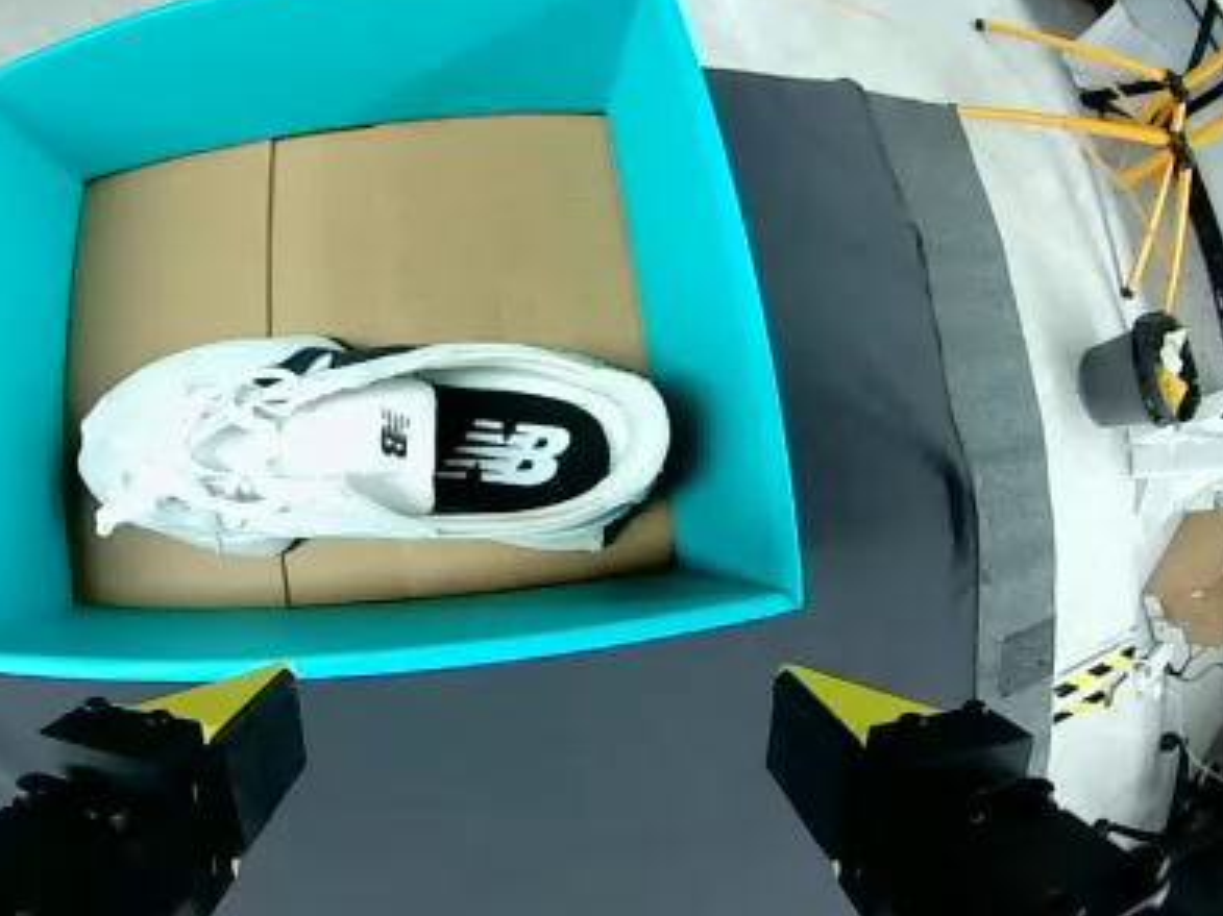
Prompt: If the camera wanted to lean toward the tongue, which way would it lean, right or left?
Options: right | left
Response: left

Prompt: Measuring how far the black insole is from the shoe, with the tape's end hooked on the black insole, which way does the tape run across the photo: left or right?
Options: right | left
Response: left

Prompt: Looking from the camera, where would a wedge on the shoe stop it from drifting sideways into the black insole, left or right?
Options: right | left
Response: right

